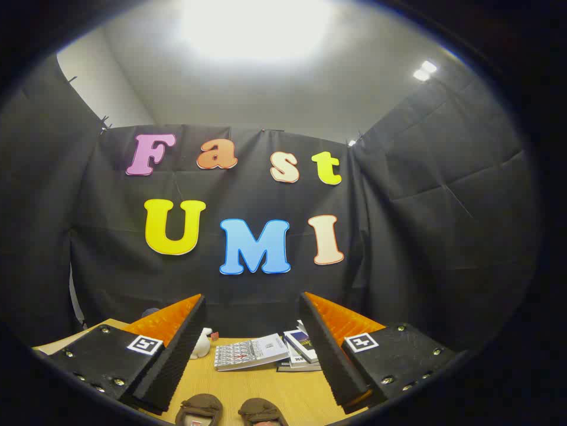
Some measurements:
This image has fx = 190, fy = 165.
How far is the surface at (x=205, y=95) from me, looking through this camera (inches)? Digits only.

72.6

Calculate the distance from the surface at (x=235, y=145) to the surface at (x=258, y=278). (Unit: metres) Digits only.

0.879

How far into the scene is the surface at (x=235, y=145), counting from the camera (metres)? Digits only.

1.087

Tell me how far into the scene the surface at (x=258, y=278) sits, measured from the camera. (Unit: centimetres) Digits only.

88.0

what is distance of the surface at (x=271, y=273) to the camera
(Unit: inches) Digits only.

35.6

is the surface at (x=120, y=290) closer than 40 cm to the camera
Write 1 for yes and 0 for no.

0

